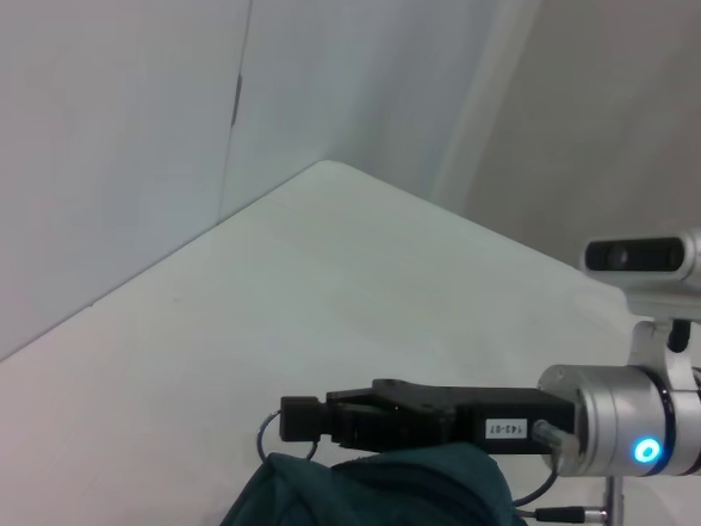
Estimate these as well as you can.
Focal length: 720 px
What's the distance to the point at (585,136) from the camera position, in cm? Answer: Estimated at 128.3 centimetres.
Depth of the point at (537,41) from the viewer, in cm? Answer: Estimated at 124.2 centimetres.
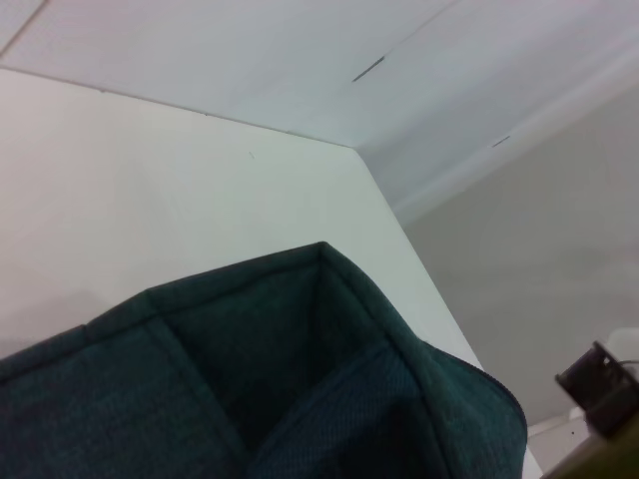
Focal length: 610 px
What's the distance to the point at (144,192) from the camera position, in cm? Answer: Estimated at 44.3 centimetres.
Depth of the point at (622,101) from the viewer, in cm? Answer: Estimated at 129.4 centimetres.
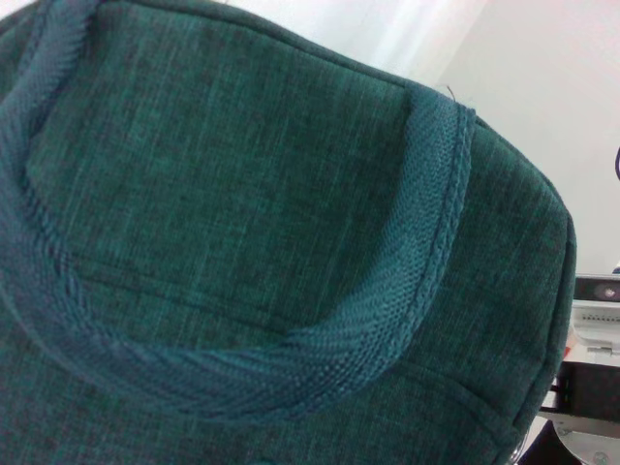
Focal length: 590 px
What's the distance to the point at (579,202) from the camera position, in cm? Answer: Estimated at 135.8 centimetres.
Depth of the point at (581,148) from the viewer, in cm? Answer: Estimated at 136.3 centimetres.
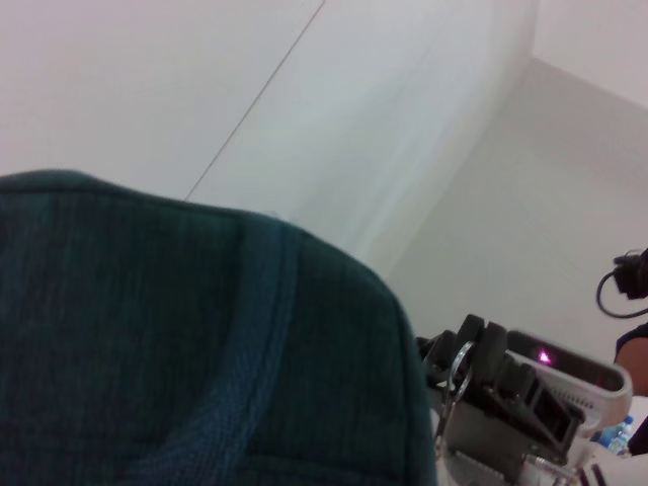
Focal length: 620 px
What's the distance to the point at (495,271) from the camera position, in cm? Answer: Estimated at 149.3 centimetres.
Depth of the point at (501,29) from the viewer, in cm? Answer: Estimated at 131.3 centimetres.
